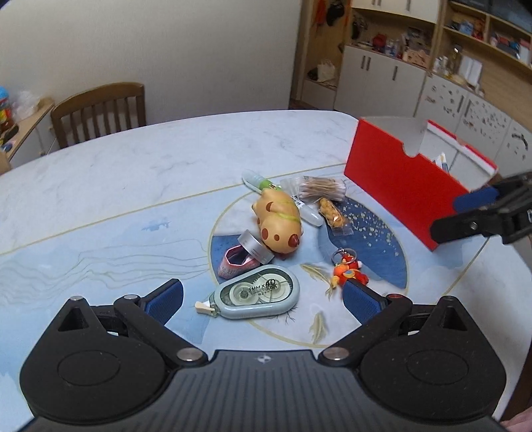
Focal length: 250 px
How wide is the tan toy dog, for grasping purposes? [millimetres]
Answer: 46
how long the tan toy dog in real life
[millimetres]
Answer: 78
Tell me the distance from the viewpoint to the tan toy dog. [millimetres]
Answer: 267
